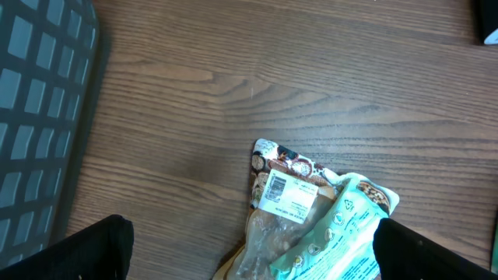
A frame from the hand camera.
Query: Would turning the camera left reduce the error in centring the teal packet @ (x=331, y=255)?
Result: no
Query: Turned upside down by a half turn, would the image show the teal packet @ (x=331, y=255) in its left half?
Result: yes
